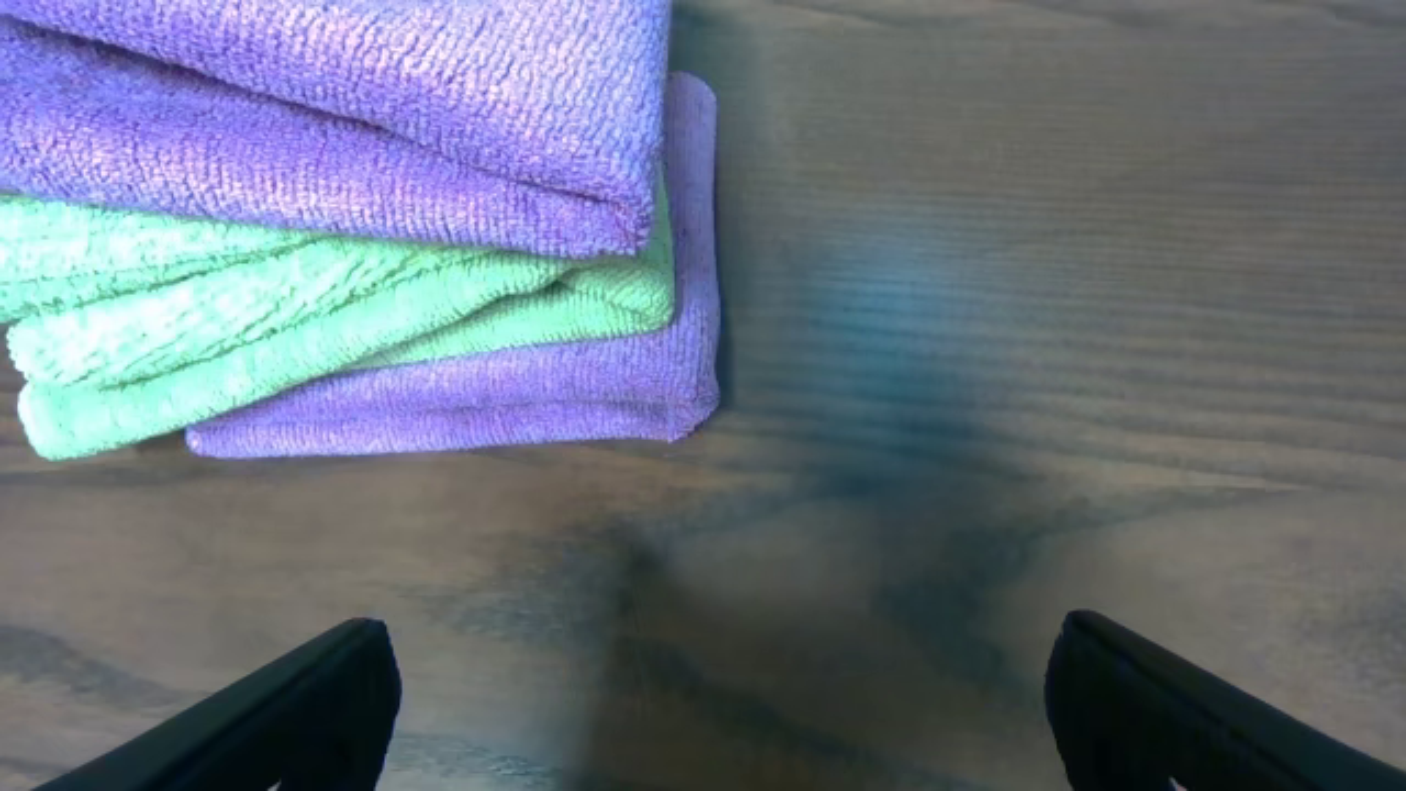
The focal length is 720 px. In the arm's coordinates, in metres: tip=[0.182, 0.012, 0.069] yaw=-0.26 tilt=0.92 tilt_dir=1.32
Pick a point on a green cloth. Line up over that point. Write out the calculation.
Green cloth: pixel (187, 315)
Spot straight below the gripper: (711, 693)
Gap right in the image ≈ -0.111 m
Gap up in the image ≈ 0.070 m
Image right, in the arm's axes = (cos(yaw), sin(yaw)) = (cos(-0.26), sin(-0.26)) = (0.966, -0.257)
Image up, in the arm's axes = (-sin(yaw), cos(yaw)) = (0.257, 0.966)
Move = gap right · image right + gap up · image up = -0.111 · (0.966, -0.257) + 0.070 · (0.257, 0.966) = (-0.089, 0.096) m
Target = tip + move = (0.182, 0.012) + (-0.089, 0.096) = (0.093, 0.108) m
Length of the move = √((-0.089)² + 0.096²) = 0.131 m
Lined up to begin with (within 0.02 m)? 0.131 ≥ 0.02, so no
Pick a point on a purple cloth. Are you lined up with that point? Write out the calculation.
Purple cloth: pixel (622, 387)
Spot straight below the gripper: (711, 693)
Gap right in the image ≈ -0.022 m
Gap up in the image ≈ 0.069 m
Image right, in the arm's axes = (cos(yaw), sin(yaw)) = (cos(-0.26), sin(-0.26)) = (0.966, -0.257)
Image up, in the arm's axes = (-sin(yaw), cos(yaw)) = (0.257, 0.966)
Move = gap right · image right + gap up · image up = -0.022 · (0.966, -0.257) + 0.069 · (0.257, 0.966) = (-0.004, 0.072) m
Target = tip + move = (0.182, 0.012) + (-0.004, 0.072) = (0.178, 0.084) m
Length of the move = √((-0.004)² + 0.072²) = 0.072 m
Lined up (within 0.02 m)? 0.072 ≥ 0.02, so no
